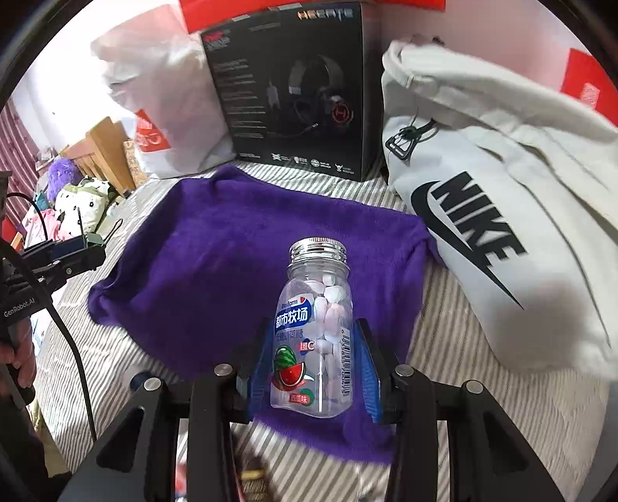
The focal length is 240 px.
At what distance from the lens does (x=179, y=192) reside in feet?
0.992

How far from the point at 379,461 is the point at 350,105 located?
1.037 ft

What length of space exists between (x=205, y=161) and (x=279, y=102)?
0.171m

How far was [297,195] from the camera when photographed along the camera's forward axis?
9.86 inches

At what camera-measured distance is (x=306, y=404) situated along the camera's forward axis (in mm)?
82

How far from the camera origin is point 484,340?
0.169 metres

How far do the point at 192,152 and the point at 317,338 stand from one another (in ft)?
1.170

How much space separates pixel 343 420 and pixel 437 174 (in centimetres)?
21.3

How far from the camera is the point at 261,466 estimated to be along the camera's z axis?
0.131 metres

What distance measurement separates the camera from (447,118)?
0.169m

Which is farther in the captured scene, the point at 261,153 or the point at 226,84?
the point at 261,153

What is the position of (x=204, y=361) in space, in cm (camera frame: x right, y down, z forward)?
(-9.6, 9.9, 18.7)

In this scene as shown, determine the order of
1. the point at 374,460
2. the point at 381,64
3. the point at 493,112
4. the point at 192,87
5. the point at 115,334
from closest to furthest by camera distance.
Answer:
the point at 374,460 → the point at 493,112 → the point at 381,64 → the point at 115,334 → the point at 192,87

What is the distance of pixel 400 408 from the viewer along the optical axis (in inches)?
2.28

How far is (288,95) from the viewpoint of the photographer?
24.2cm

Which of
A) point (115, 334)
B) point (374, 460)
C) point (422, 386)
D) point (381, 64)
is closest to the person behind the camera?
point (422, 386)

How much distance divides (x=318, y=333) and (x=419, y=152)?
7.70 inches

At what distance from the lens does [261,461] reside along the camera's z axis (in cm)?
13.5

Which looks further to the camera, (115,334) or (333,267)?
(115,334)

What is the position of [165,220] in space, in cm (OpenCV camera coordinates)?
(-19.8, -4.5, 28.7)

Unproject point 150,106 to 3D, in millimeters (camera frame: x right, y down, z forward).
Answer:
(-210, -195, 225)

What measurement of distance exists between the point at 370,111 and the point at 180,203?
27.5 centimetres

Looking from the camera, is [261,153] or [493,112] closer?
[493,112]
